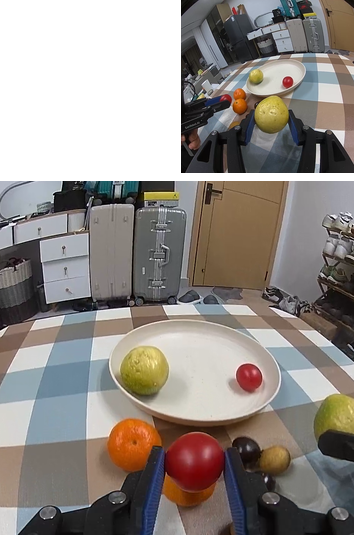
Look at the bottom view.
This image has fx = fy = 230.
Q: Would a 2 cm slot accommodate the small red tomato located at x=249, y=378 widthwise? Answer yes or no.
A: no
Q: How far from the camera would you say the small tan-yellow oval fruit located at x=274, y=459 is? [centimetres]
A: 19.6 cm
